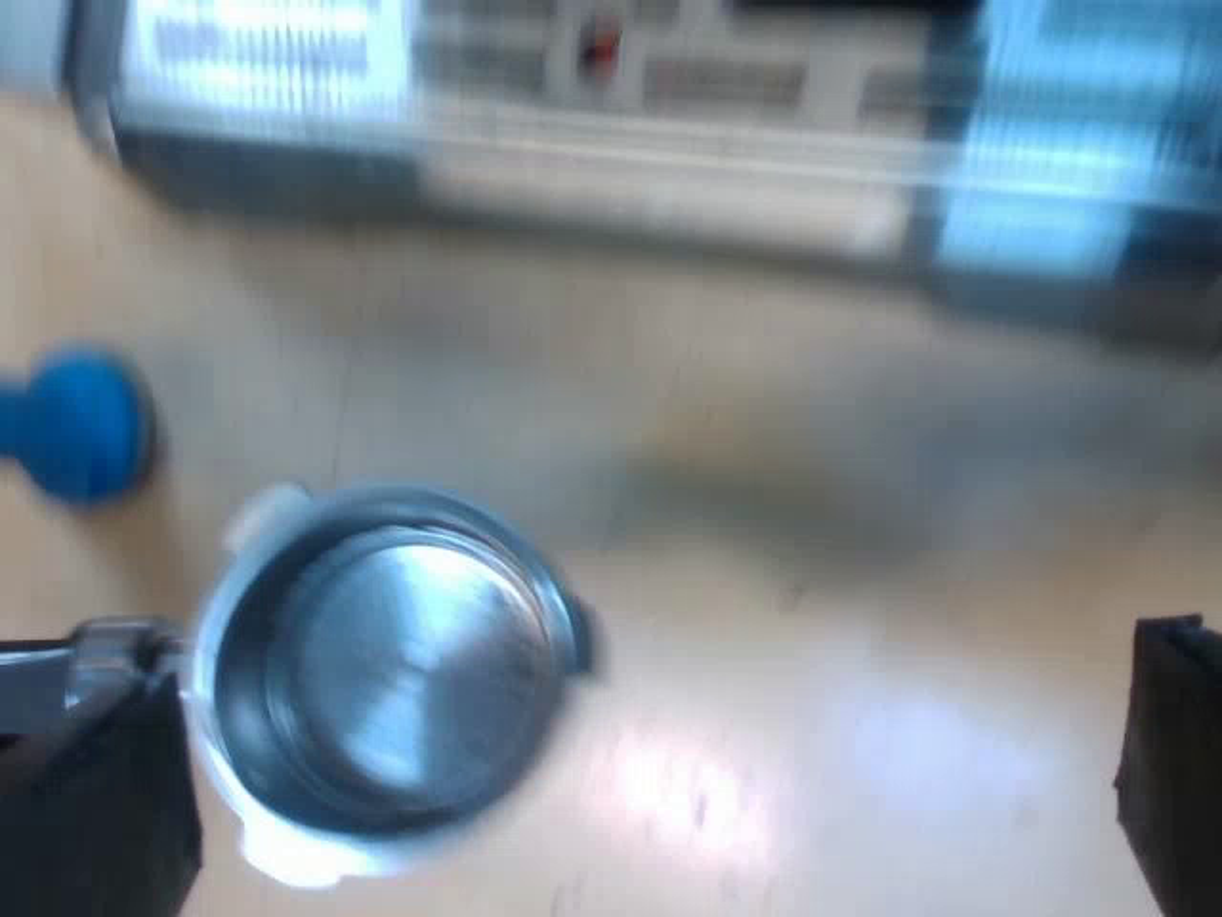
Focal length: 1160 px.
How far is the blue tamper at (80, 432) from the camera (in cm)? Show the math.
Physical size: about 5.0 cm
Edges: (80, 348), (80, 505)
Size in pixels = 505 - 348 = 157 px
Distance = focal length * physical size / size in pixels = 1160 * 5.0 / 157 = 36.9 cm
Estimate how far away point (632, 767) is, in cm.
31.8
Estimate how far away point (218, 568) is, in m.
0.371
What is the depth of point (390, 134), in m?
0.285
